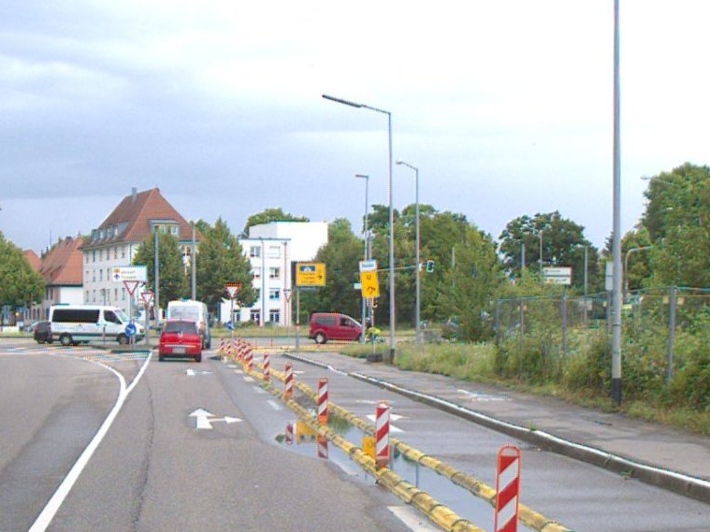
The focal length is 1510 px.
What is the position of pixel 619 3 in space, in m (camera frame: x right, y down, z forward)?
(4.45, -4.22, 26.59)

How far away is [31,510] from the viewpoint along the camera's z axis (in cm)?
1156

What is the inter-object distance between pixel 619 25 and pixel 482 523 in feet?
56.0

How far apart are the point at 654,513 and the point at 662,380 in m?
13.1

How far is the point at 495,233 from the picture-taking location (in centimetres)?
7852

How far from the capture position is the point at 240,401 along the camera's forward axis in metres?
26.8

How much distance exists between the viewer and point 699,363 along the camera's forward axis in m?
23.9

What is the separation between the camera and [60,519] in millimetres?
11010

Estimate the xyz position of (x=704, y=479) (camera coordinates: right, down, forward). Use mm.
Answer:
(3408, 1999, 15170)

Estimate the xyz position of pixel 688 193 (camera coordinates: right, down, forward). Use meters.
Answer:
(9.33, -1.93, 44.14)

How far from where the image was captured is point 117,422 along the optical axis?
841 inches

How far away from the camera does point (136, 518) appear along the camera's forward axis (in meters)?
11.1

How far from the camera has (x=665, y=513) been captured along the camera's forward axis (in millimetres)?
12537

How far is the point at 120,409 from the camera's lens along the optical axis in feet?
80.4
